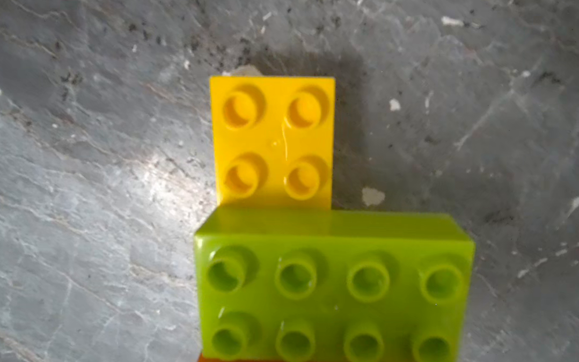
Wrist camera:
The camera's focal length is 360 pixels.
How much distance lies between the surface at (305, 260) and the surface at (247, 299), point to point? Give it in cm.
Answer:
1.8
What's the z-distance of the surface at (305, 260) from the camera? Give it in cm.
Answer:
7.9
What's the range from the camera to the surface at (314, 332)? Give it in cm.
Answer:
8.6
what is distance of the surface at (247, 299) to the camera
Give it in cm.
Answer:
8.6
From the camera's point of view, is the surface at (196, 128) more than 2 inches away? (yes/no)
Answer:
Yes.
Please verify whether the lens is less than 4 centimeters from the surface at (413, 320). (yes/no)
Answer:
No.
